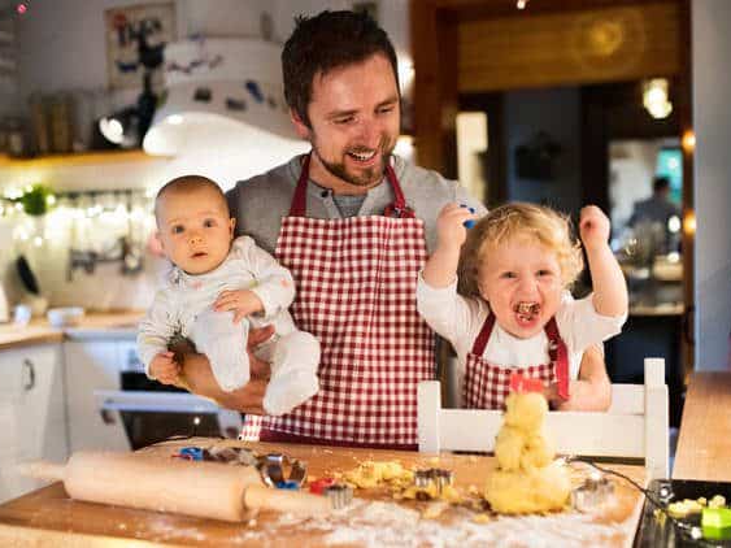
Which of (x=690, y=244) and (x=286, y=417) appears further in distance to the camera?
(x=690, y=244)

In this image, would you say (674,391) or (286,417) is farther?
(674,391)

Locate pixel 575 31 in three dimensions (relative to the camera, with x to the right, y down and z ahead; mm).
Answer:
(895, -1031, 4098)

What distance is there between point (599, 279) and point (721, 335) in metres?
1.92

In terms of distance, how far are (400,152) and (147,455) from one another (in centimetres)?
254

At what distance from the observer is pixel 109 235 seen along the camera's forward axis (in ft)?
13.8

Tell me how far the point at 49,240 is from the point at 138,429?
4.00 feet

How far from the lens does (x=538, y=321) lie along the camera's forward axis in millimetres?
1420

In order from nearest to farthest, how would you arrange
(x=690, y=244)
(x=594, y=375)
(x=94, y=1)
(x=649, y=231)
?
(x=594, y=375) → (x=690, y=244) → (x=94, y=1) → (x=649, y=231)

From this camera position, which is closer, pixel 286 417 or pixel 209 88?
pixel 286 417

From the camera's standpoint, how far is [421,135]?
143 inches

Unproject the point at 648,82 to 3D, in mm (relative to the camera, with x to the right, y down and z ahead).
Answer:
(1582, -1071, 5397)

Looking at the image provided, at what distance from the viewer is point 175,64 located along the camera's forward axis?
137 inches

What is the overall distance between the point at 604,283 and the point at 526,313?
0.13 m

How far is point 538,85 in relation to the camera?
4196mm

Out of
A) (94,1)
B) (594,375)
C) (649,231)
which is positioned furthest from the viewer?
(649,231)

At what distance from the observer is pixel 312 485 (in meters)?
1.27

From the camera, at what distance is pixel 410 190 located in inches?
68.7

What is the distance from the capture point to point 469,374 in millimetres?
1573

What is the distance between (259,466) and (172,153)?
2747 mm

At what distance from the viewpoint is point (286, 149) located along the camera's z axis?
152 inches

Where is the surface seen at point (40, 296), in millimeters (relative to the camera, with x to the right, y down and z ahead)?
(-1434, 100, 4196)

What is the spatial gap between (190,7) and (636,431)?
8.61ft
